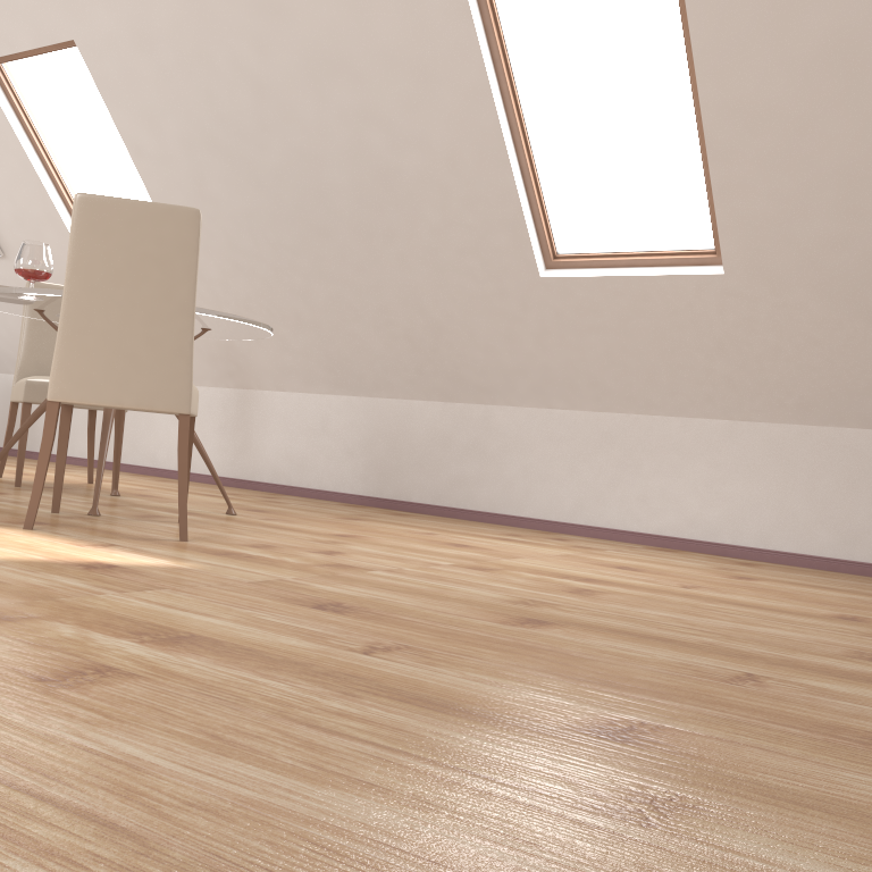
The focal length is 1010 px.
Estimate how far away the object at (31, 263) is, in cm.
364.4
